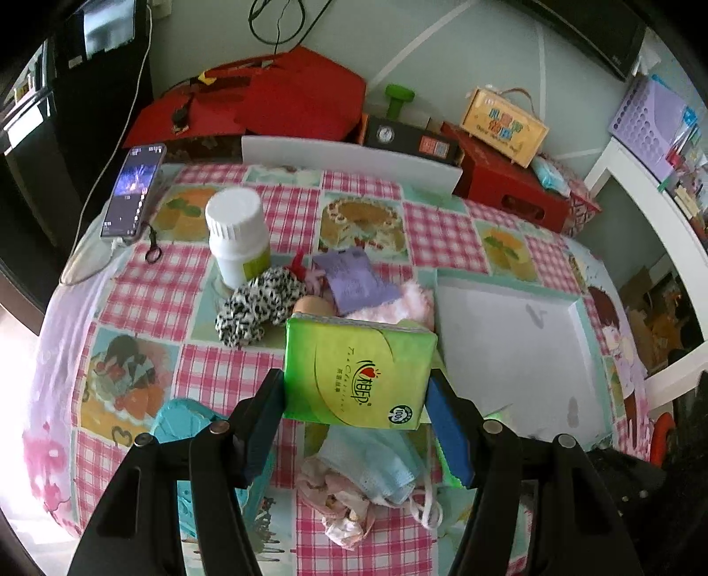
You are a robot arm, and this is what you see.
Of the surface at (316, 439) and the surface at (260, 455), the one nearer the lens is the surface at (260, 455).
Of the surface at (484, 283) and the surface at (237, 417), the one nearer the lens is the surface at (237, 417).
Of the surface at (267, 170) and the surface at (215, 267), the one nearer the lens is the surface at (215, 267).
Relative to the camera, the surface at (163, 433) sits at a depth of 12.2 centimetres.
